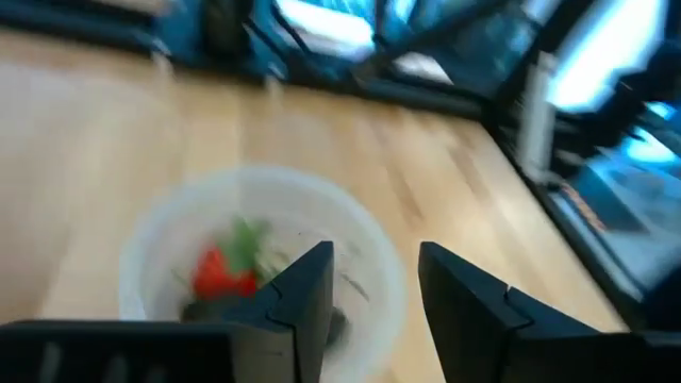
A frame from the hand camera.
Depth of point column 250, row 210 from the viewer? Approximately 171 millimetres.
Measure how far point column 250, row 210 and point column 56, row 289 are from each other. About 116 millimetres apart.
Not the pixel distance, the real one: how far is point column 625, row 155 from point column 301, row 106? Looks like 528 millimetres.
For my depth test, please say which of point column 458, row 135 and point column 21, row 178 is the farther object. Point column 458, row 135 is more distant.
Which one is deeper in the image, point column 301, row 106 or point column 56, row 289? Point column 301, row 106 is the more distant one.
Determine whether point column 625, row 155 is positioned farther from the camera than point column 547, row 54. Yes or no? yes
